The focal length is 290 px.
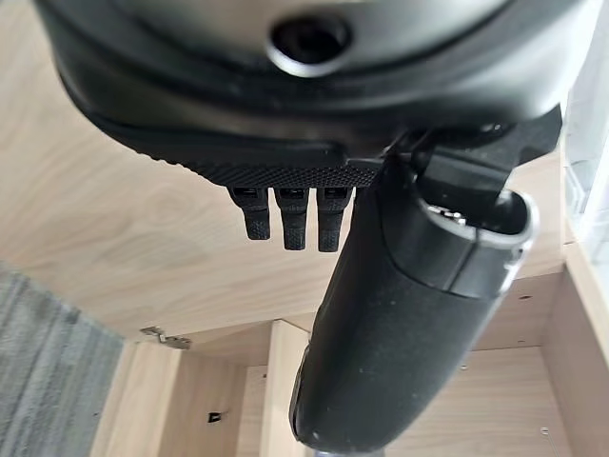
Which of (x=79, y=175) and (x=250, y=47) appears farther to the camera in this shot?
(x=79, y=175)

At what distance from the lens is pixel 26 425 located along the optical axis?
0.466m

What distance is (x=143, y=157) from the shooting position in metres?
0.281

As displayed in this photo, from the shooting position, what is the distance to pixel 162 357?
0.625 m

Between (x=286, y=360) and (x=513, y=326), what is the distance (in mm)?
361

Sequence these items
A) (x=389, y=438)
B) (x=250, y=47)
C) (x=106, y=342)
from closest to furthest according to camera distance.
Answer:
(x=250, y=47) < (x=389, y=438) < (x=106, y=342)

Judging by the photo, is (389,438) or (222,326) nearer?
(389,438)

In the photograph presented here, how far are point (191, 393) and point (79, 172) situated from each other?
548 mm

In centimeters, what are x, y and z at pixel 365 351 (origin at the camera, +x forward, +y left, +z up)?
(6.8, -1.1, -2.6)

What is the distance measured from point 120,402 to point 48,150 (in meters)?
0.482

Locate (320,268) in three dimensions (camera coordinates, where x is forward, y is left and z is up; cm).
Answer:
(35.2, -0.3, -3.4)

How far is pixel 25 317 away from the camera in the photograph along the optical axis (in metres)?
0.500

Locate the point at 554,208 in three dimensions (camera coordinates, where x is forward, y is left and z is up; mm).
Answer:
(248, -204, 27)

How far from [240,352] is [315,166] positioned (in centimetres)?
64.7

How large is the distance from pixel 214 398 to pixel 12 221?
54.4 centimetres

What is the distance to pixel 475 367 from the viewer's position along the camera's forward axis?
22.05 inches

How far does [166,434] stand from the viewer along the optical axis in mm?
597

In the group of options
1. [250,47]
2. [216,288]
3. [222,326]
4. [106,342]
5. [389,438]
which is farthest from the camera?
[106,342]

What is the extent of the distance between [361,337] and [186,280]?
408 mm

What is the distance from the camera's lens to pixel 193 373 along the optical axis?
2.207 feet

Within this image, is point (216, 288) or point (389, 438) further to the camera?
point (216, 288)

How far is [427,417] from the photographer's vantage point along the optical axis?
22.12 inches

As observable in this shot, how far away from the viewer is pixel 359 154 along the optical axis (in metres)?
0.066
